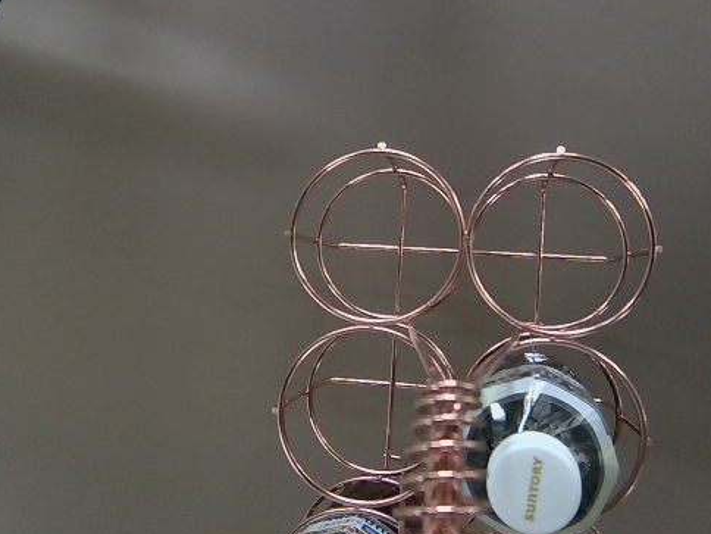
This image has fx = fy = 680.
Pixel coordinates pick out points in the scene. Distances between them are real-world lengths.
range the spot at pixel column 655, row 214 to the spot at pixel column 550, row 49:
146mm
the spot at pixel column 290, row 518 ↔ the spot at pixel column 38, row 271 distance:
279mm
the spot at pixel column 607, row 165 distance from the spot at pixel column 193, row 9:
347mm
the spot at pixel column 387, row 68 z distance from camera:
527mm
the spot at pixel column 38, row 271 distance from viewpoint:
555mm
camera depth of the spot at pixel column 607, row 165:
497mm
